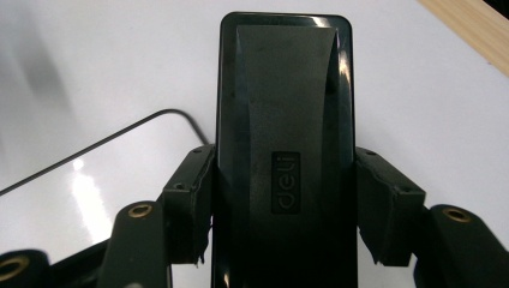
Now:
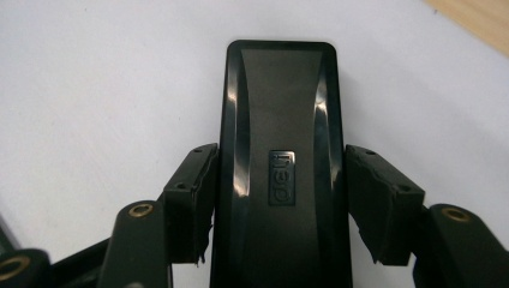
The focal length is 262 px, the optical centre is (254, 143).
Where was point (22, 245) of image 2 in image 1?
hidden
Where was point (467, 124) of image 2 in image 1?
[505, 135]
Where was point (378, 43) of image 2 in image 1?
[447, 74]
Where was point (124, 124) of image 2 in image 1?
hidden
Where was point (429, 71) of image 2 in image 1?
[480, 98]
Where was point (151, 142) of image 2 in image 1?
hidden
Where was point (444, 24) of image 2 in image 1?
[494, 70]
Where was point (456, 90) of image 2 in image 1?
[499, 113]
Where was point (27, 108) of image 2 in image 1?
[211, 71]
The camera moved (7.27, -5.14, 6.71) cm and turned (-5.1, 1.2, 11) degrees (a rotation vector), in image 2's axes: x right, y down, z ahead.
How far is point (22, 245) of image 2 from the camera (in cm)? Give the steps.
Same point in image 1: hidden, so can't triangulate
Estimated depth ≈ 12.1 cm
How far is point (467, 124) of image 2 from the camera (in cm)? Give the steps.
Same point in image 1: (505, 135)
Lens distortion: small
Without the rotation = (505, 135) rotated by (5.1, -1.2, -11) degrees = (490, 65)
Shift in y = 65 − 124 = -59 px
Pixels from centre = 65 − 143 = -78 px
Depth = (focal length × move down − pixels from centre × move ahead) ÷ shift = (262 × (-5.14) − (-78) × 6.71) ÷ (-59) = (-1346.68 − (-523.38)) ÷ (-59) = -823.3 ÷ (-59) = 14.0 cm
